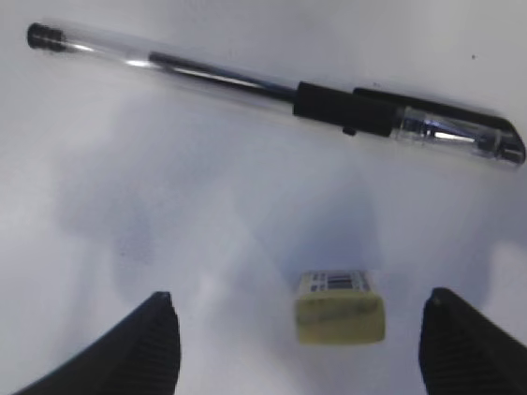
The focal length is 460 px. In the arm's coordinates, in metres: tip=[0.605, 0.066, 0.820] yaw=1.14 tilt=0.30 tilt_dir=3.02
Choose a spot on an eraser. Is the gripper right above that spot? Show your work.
Eraser: at (342, 307)
Where the gripper would land: (297, 304)
Error right in the image ≈ 0.012 m
Error up in the image ≈ 0.002 m
Image right, in the arm's axes = (cos(yaw), sin(yaw)) = (cos(1.14), sin(1.14)) = (0.418, 0.909)
Image up, in the arm's axes = (-sin(yaw), cos(yaw)) = (-0.909, 0.418)
Move = error right * image right + error up * image up = 0.012 * (0.418, 0.909) + 0.002 * (-0.909, 0.418) = (0.003, 0.012) m
New position = tip + move = (0.605, 0.066) + (0.003, 0.012) = (0.608, 0.078) m
Distance to move = sqrt(0.003^2 + 0.012^2) = 0.012 m
Lined up (within 0.02 m)? 0.012 < 0.02, so yes
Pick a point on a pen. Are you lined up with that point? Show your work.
Pen: at (282, 91)
Where the gripper would land: (297, 304)
Error right in the image ≈ -0.006 m
Error up in the image ≈ 0.058 m
Image right, in the arm's axes = (cos(yaw), sin(yaw)) = (cos(1.14), sin(1.14)) = (0.418, 0.909)
Image up, in the arm's axes = (-sin(yaw), cos(yaw)) = (-0.909, 0.418)
Move = error right * image right + error up * image up = -0.006 * (0.418, 0.909) + 0.058 * (-0.909, 0.418) = (-0.055, 0.019) m
New position = tip + move = (0.605, 0.066) + (-0.055, 0.019) = (0.550, 0.085) m
Distance to move = sqrt((-0.055)^2 + 0.019^2) = 0.058 m
Lined up (within 0.02 m)? 0.058 >= 0.02, so no
